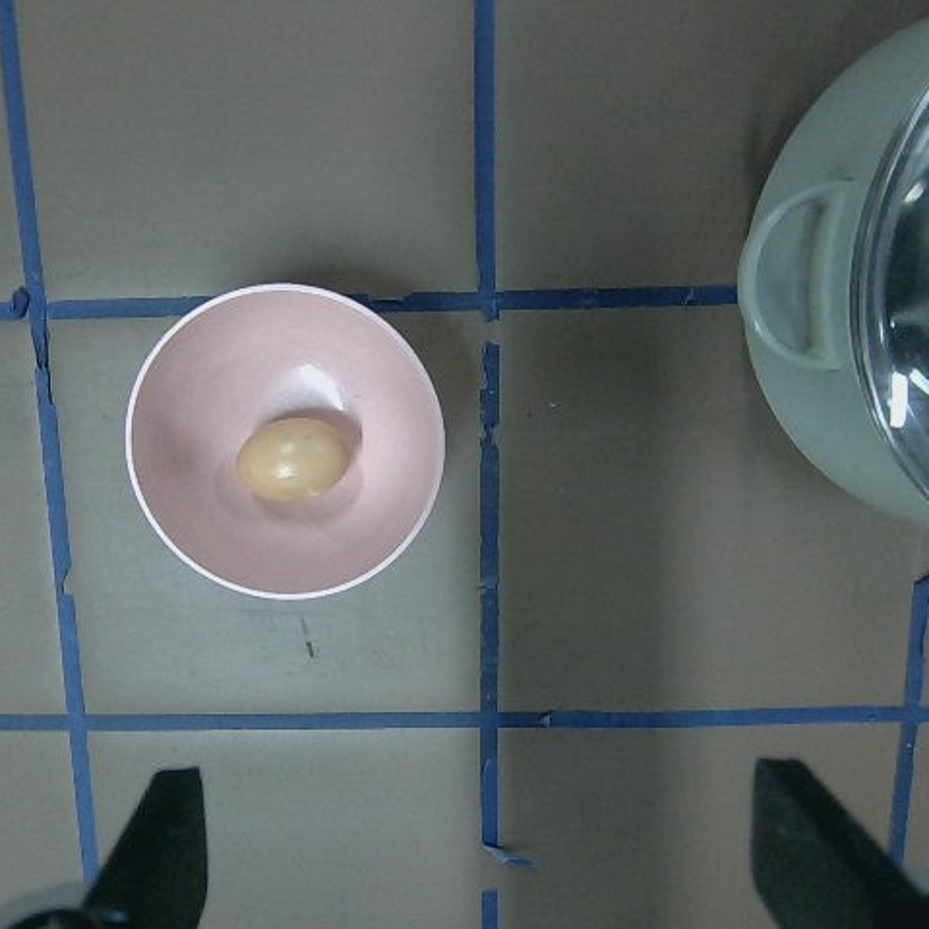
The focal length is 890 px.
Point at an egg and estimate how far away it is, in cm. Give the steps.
Pixel: (295, 455)
Opposite edges: (237, 458), (349, 458)
Apparent size = 349 − 237 = 112 px
Real size ≈ 5.7 cm
Distance from the camera = focal length × real size ÷ apparent size = 890 × 5.7 ÷ 112 = 45.3 cm
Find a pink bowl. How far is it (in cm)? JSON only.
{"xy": [269, 353], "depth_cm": 46.4}
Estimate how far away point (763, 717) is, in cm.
50.9
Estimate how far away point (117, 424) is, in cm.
48.4
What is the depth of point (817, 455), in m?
0.420
